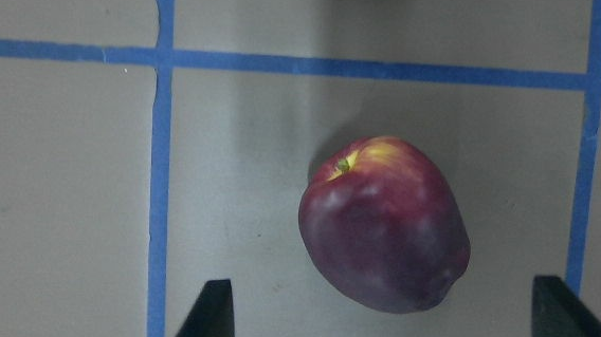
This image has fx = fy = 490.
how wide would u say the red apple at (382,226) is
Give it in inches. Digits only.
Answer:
3.3
